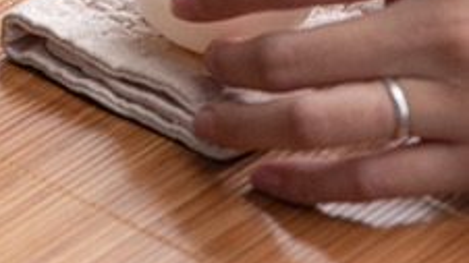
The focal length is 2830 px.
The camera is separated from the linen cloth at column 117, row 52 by 89.1cm.
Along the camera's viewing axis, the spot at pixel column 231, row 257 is 83.0cm out.
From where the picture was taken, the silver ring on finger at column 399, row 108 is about 83.3cm away.
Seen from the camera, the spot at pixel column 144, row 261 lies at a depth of 83.0cm.
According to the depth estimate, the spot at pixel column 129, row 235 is 84.0cm from the camera.
